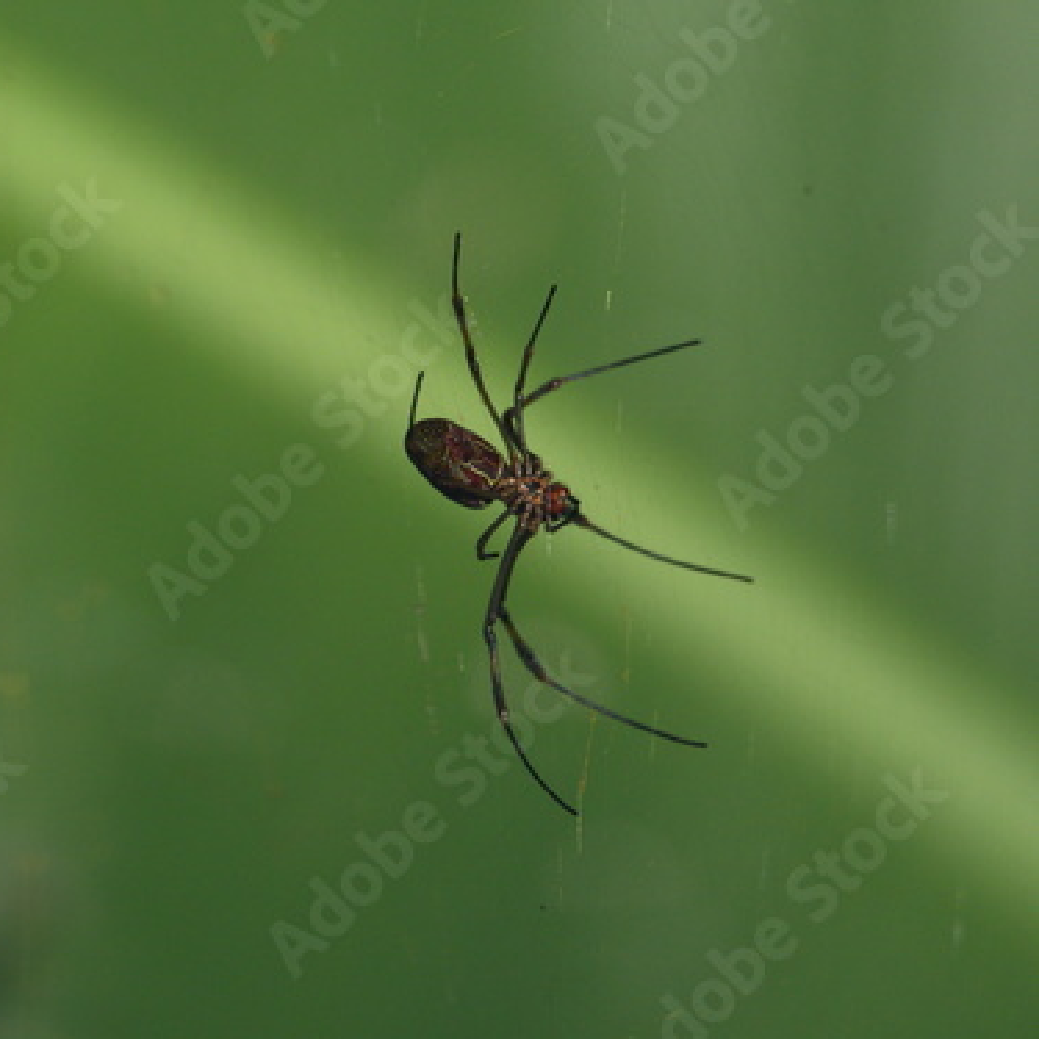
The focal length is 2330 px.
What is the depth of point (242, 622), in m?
0.31
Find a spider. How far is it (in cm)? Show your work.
Position in the image: (522, 500)
Edges: (455, 239), (572, 810)
Size in the image = sqrt((572 - 455)**2 + (810 - 239)**2) = 583 px
True size ~ 7.5 cm
Distance from the camera = focal length * true size / size in the image = 2330 * 7.5 / 583 = 30.0 cm
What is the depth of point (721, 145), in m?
0.31
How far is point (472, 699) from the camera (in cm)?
31.3
